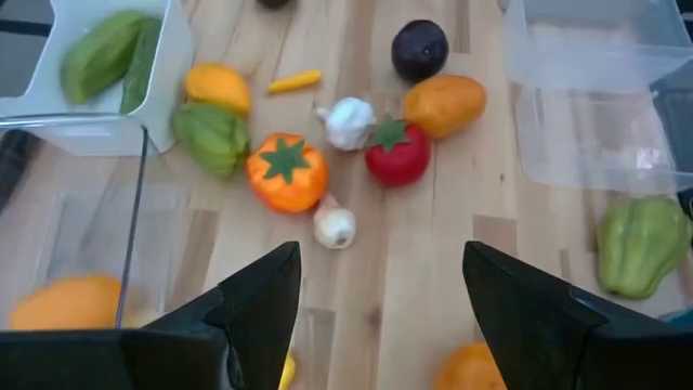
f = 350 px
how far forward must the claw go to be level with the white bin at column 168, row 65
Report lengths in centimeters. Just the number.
29.9
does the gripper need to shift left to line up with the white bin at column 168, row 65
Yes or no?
yes
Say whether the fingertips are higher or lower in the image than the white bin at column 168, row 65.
lower
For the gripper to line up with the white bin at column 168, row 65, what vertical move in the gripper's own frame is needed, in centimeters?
6.3 up
